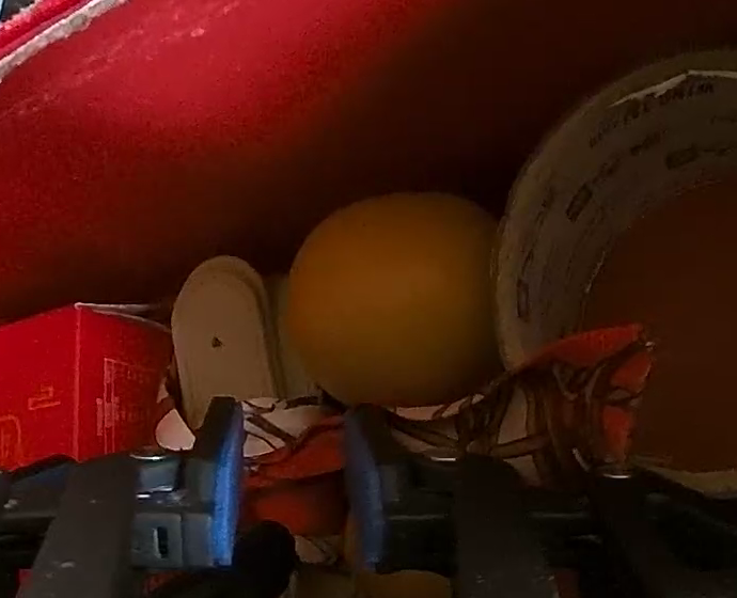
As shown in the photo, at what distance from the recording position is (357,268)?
0.172m

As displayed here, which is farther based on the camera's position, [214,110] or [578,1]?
[214,110]

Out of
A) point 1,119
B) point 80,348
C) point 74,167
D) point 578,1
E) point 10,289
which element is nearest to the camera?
point 578,1

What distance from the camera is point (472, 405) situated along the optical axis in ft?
0.485

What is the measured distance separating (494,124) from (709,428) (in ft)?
0.285

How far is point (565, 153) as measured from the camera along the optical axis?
0.152m

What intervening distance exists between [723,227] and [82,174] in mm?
154

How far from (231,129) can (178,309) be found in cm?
7.5

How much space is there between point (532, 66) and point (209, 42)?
61 mm

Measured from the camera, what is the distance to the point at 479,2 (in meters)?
0.127

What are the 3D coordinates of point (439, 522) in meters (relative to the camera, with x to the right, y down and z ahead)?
(0.009, 0.027, 0.094)

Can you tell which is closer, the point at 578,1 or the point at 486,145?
the point at 578,1

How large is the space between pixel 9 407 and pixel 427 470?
174 millimetres

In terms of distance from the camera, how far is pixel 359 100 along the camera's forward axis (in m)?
0.155

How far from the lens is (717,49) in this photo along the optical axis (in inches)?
5.47

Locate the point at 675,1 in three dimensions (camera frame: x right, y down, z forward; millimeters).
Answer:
(56, -51, 127)

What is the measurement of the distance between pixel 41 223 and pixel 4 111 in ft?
0.190

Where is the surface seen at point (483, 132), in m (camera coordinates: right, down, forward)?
(0.025, -0.036, 0.170)

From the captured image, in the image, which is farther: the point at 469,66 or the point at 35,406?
the point at 35,406

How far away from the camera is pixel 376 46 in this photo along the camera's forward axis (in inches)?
5.42

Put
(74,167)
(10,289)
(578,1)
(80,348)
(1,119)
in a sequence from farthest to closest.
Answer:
(10,289) → (80,348) → (74,167) → (1,119) → (578,1)

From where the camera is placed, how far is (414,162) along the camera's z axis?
0.181m

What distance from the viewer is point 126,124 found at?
155mm
